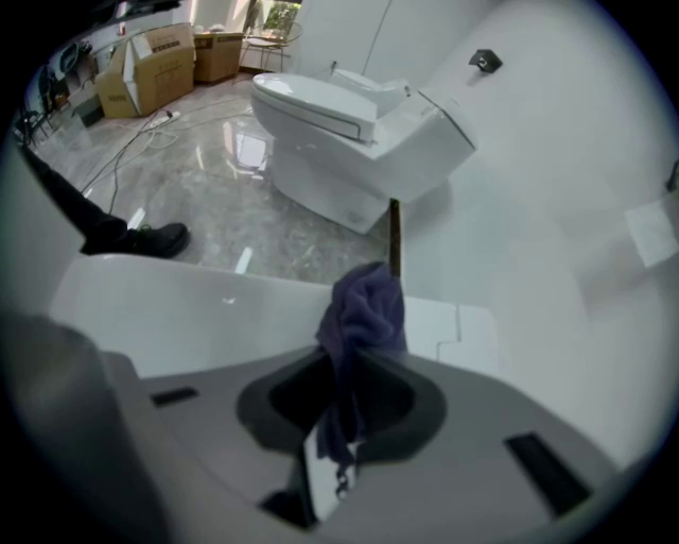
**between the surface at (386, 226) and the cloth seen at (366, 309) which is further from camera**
I think the surface at (386, 226).

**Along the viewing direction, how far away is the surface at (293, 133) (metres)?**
Approximately 0.396 m.

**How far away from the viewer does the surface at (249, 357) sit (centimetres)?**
Roughly 9.2 cm.

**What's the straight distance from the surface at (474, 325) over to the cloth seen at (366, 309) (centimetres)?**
I'd say 20.1 cm.

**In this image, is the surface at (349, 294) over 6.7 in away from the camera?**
no

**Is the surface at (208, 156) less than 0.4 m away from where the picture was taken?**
no

